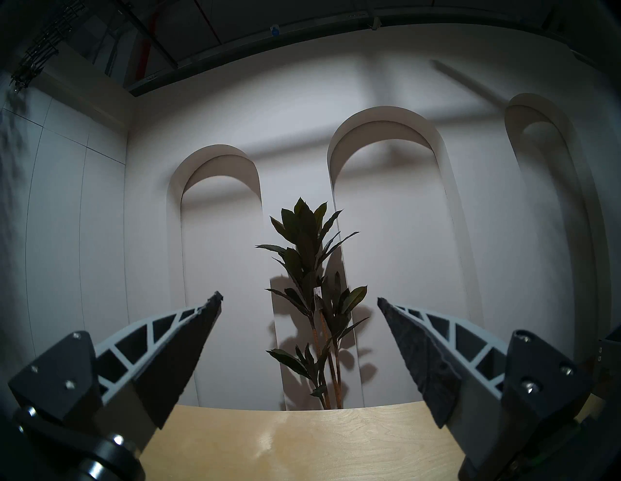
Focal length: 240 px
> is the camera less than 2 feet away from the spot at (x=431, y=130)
no
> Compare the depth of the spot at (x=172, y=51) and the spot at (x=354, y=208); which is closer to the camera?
spot at (x=354, y=208)
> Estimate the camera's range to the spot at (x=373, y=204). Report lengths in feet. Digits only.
5.5
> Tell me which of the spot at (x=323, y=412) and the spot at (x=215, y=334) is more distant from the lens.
spot at (x=215, y=334)
